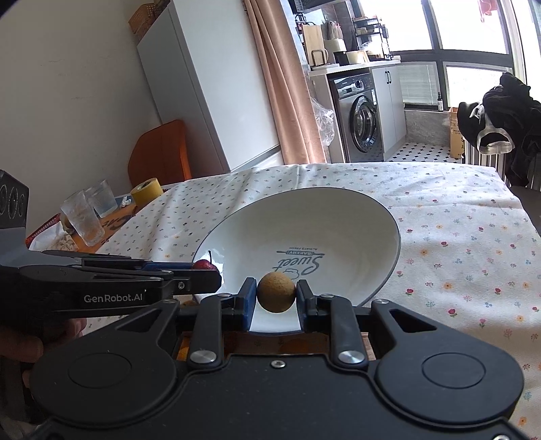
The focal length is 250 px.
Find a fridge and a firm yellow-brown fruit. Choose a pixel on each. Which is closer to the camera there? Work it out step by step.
Fridge: pixel (198, 52), depth ≈ 83.4 cm
Firm yellow-brown fruit: pixel (275, 287), depth ≈ 12.8 cm
Depths: 12.8 < 83.4
Answer: firm yellow-brown fruit
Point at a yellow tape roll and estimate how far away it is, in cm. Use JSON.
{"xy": [149, 190], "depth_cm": 56.5}
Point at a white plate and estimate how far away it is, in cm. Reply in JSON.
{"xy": [335, 239], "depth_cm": 27.7}
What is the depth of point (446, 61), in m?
1.68
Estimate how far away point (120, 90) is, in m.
1.07
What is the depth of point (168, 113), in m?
1.18
